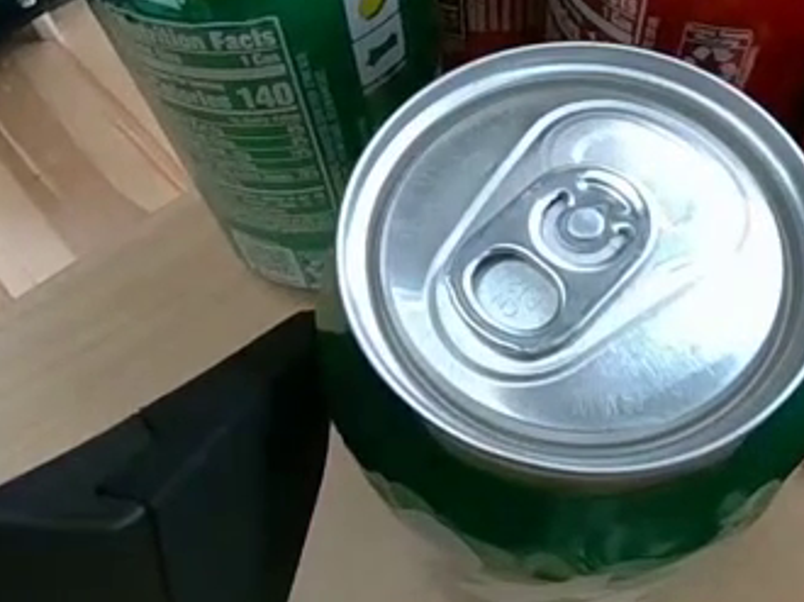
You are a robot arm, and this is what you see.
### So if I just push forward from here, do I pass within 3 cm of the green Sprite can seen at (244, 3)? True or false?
False

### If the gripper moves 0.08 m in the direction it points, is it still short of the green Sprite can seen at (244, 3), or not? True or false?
False

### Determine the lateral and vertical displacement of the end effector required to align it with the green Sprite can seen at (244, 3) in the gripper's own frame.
Left: 5.4 cm and up: 4.2 cm

